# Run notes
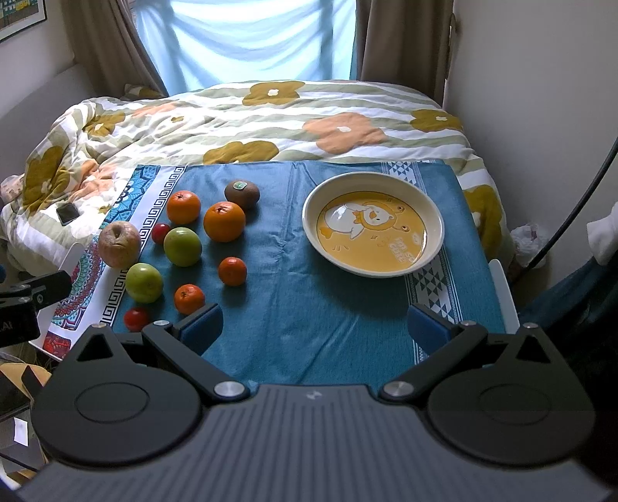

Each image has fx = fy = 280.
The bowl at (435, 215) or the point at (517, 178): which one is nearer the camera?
The bowl at (435, 215) is closer to the camera.
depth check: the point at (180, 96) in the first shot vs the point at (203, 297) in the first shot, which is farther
I think the point at (180, 96) in the first shot.
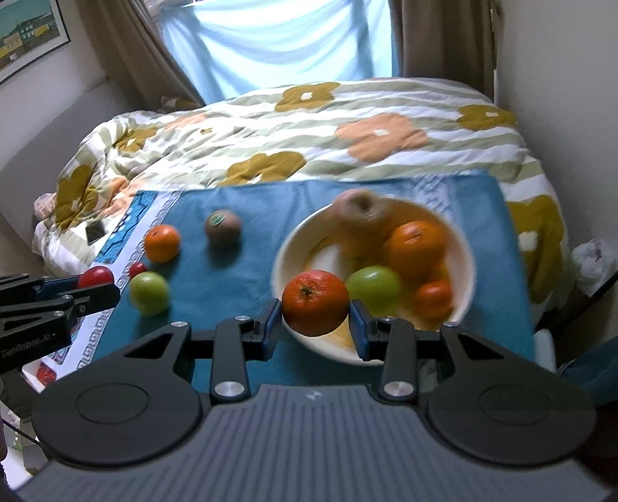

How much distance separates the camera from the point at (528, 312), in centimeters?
Around 22.1 centimeters.
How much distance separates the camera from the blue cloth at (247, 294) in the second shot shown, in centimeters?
About 32.2 centimeters from the camera.
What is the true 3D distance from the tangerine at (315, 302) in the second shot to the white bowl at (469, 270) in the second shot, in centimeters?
Approximately 19.1 centimeters.
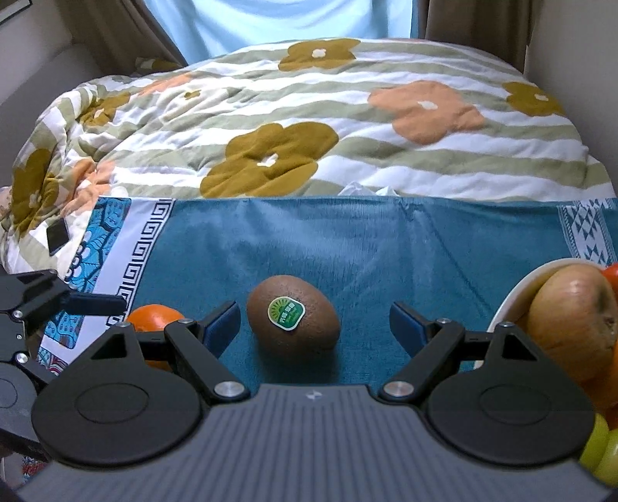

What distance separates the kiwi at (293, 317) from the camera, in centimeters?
Maybe 15.8 centimeters.
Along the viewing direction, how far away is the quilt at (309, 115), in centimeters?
Close to 64.0 centimeters.
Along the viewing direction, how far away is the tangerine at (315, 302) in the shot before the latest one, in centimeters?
13.0 centimeters, roughly.
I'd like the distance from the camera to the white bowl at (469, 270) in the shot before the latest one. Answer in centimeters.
The white bowl at (469, 270) in the shot before the latest one sits about 24.7 centimeters away.
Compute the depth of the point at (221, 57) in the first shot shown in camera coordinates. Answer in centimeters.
The camera is 142.3 centimeters from the point at (221, 57) in the first shot shown.
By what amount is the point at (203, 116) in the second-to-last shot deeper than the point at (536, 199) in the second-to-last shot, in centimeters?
Close to 67.4 centimeters.
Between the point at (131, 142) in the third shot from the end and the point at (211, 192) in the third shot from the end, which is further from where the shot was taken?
The point at (131, 142) in the third shot from the end, I'd say.
